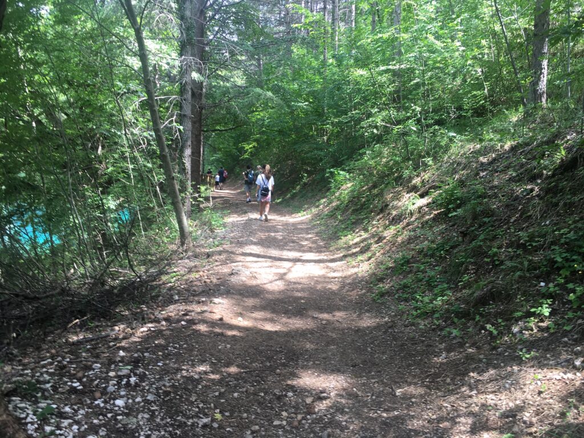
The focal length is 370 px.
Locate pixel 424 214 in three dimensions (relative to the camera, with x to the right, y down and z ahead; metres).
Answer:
(2.88, -0.11, 7.96)

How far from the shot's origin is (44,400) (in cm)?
297

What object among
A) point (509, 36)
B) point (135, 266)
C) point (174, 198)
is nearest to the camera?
point (135, 266)

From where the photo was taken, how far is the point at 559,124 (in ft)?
21.4

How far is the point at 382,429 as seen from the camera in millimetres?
3246

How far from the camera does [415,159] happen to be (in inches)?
408

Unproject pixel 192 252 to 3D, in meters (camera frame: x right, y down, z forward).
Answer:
(-2.21, 0.74, 8.13)

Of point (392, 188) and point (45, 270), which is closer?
point (45, 270)

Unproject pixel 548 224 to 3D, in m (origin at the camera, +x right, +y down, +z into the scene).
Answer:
(3.35, 0.08, 4.78)

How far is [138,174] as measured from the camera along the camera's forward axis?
23.1 ft

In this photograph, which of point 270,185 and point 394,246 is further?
point 270,185

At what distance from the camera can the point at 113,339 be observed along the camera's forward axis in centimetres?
434

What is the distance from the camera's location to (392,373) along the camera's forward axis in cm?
412

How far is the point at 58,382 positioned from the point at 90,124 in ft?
14.1

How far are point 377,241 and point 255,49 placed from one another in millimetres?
8112

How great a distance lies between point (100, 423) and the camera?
115 inches

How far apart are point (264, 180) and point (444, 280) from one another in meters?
7.39

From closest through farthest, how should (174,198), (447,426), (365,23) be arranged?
(447,426) → (174,198) → (365,23)

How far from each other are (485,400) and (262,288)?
165 inches

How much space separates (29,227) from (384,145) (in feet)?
35.9

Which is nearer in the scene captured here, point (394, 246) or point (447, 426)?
point (447, 426)

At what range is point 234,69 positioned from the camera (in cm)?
1241

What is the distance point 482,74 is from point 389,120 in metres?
2.81
